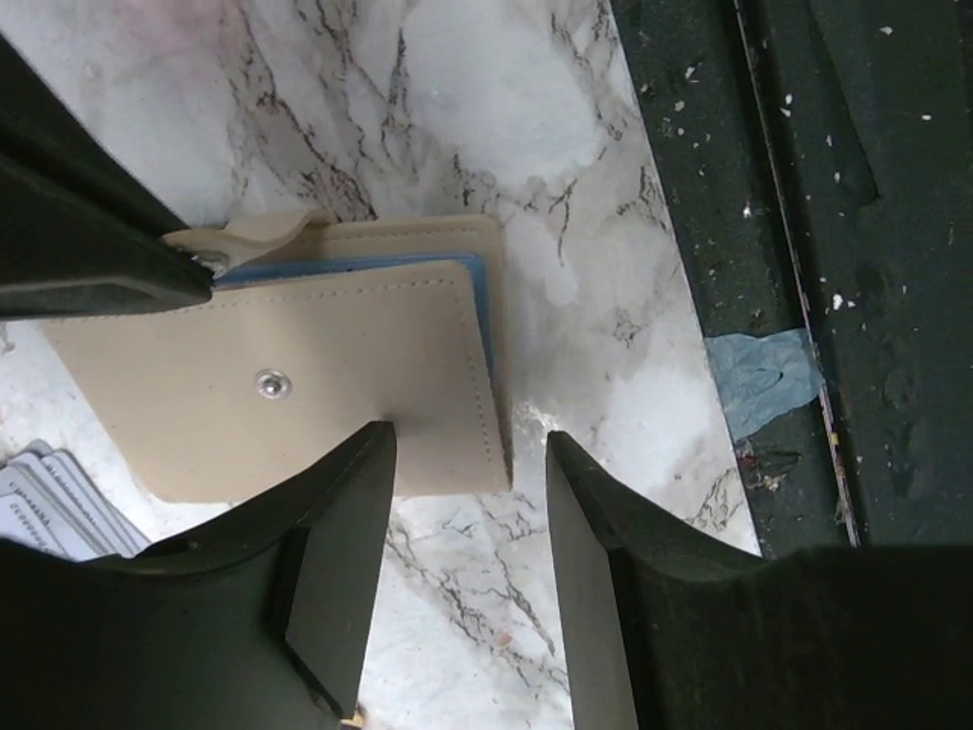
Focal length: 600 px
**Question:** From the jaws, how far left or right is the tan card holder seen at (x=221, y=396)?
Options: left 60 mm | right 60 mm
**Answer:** left 60 mm

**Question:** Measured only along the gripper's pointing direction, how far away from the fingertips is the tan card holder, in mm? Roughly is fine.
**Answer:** 8 mm

